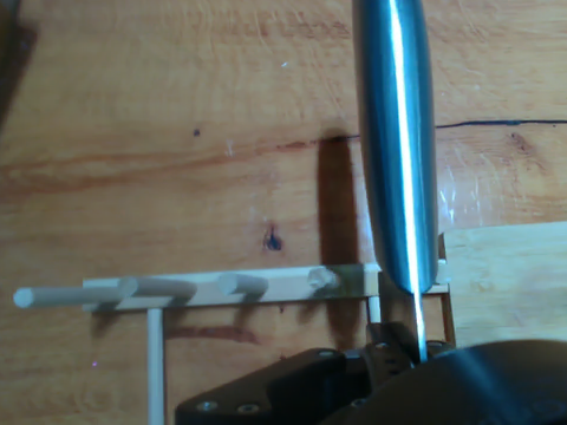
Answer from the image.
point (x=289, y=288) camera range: 0.31 metres
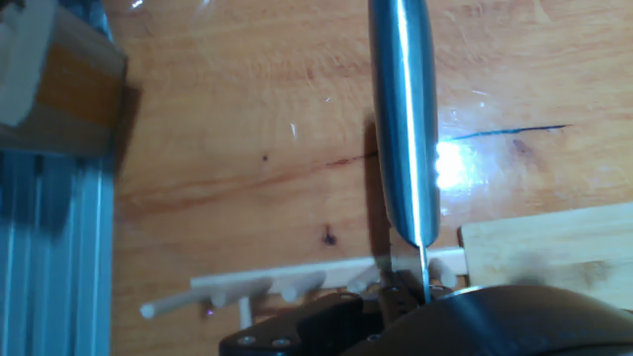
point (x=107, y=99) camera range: 0.39 metres
